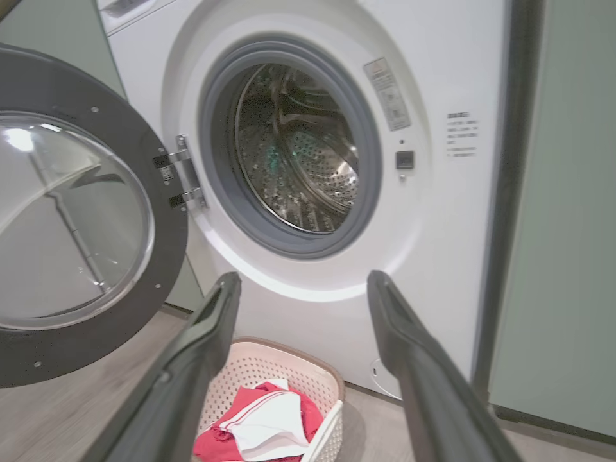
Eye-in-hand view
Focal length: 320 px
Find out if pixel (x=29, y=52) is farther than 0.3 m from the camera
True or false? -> true
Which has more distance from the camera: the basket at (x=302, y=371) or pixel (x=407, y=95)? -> The basket at (x=302, y=371) is the more distant one.
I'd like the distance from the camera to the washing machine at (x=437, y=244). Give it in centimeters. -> Roughly 42.0 cm.
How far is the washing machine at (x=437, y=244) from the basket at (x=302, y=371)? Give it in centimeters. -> About 36.4 cm apart.
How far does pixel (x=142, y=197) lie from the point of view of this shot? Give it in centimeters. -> Roughly 54.9 cm.
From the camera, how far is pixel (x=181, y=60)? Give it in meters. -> About 0.514 m from the camera.
